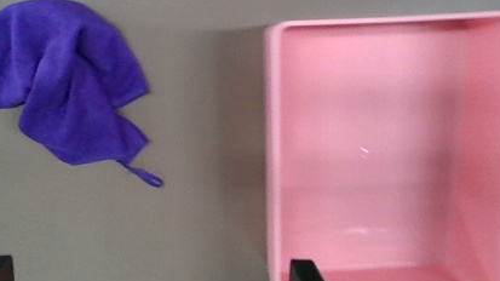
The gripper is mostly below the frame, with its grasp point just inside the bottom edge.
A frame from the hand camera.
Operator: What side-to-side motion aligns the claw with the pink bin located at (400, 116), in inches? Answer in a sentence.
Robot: Seen from the wrist camera, the pink bin located at (400, 116) is offset from the fingertips by 10.1in right.
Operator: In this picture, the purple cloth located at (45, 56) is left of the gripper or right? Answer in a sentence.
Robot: Aligning the TCP with the purple cloth located at (45, 56) requires a shift to the left.
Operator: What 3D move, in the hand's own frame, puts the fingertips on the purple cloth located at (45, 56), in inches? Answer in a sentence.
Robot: The fingertips will meet the purple cloth located at (45, 56) after a gripper-frame move of 5.3in left, 2.5in up and 13.2in forward.
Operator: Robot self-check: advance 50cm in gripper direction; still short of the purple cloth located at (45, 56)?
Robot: No
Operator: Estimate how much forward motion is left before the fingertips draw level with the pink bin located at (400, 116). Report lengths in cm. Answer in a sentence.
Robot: Moving straight along its axis, the tool tip reaches the level of the pink bin located at (400, 116) after 36.7cm.
